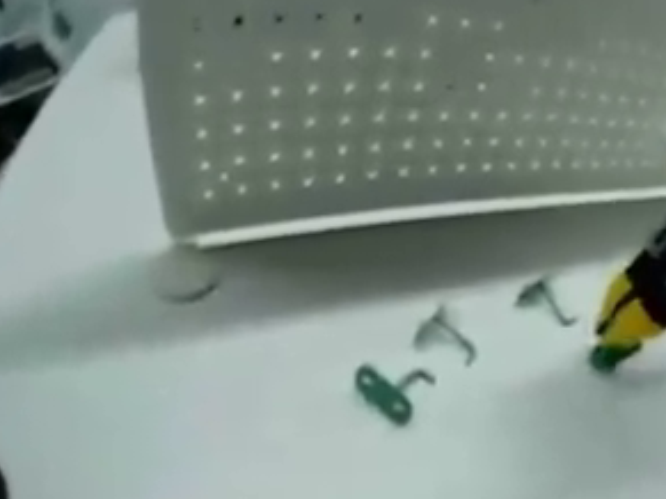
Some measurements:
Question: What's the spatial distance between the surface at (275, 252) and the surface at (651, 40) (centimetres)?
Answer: Approximately 37 centimetres.

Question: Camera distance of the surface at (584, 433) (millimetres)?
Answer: It's roughly 269 millimetres from the lens.

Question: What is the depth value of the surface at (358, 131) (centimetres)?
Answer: Approximately 36 centimetres.

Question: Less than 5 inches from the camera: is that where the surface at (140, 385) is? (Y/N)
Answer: N.

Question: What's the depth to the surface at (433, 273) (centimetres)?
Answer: I'd estimate 38 centimetres.

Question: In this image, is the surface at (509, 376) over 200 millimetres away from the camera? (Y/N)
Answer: Y.

